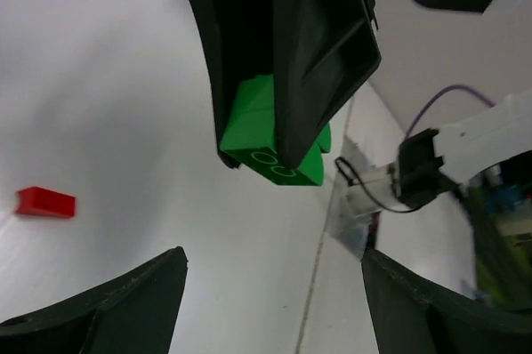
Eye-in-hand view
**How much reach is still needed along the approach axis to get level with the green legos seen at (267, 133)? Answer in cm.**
about 4.6 cm

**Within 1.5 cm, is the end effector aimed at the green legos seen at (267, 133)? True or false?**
false

